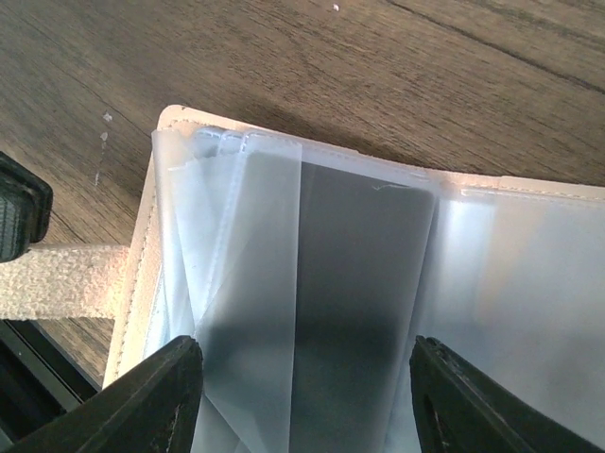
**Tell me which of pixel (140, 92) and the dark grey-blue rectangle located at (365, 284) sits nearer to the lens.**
The dark grey-blue rectangle located at (365, 284).

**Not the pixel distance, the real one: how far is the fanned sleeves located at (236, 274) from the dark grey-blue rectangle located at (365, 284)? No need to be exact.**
Roughly 36mm.

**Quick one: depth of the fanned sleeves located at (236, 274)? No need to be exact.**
Roughly 100mm.

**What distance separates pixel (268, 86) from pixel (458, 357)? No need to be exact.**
Roughly 107mm.

